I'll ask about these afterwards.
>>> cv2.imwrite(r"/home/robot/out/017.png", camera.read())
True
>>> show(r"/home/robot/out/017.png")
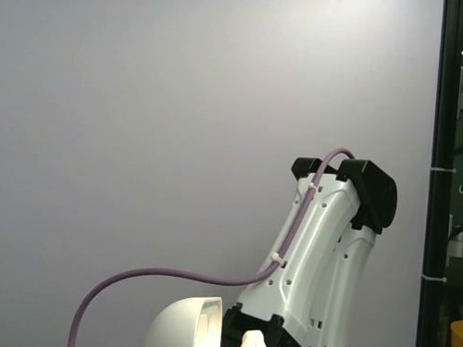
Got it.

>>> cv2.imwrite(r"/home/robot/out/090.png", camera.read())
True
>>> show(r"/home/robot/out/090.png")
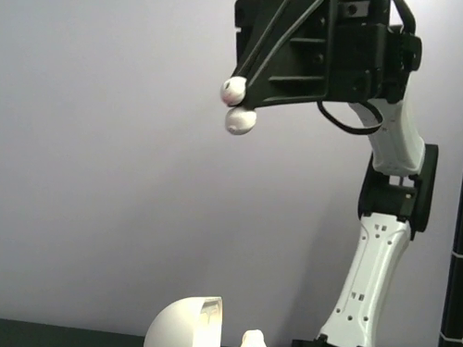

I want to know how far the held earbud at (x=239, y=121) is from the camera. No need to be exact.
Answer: 21 cm
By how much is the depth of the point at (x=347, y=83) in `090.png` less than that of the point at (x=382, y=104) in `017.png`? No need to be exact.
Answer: 49 cm
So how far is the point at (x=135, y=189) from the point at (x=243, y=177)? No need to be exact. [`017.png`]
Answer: 21 cm
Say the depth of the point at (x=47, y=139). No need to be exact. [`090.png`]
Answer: 81 cm
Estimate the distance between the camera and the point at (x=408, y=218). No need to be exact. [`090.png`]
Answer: 51 cm
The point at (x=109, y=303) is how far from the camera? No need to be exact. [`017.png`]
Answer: 79 cm
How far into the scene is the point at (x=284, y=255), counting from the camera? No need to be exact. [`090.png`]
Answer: 76 cm
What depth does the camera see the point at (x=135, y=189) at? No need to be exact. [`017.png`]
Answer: 79 cm
